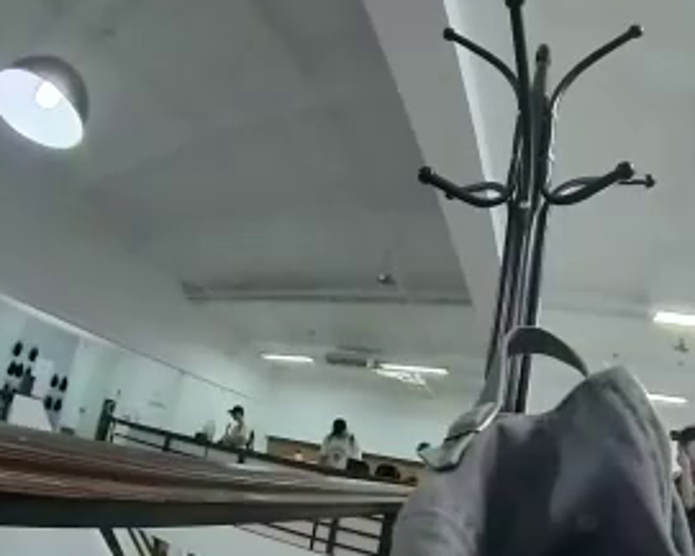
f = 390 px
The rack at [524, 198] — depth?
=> 45.0 cm
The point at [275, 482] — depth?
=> 53.5 cm
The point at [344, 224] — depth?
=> 430.2 cm
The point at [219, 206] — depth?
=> 460.7 cm
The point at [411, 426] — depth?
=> 519.1 cm
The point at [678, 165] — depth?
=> 234.9 cm
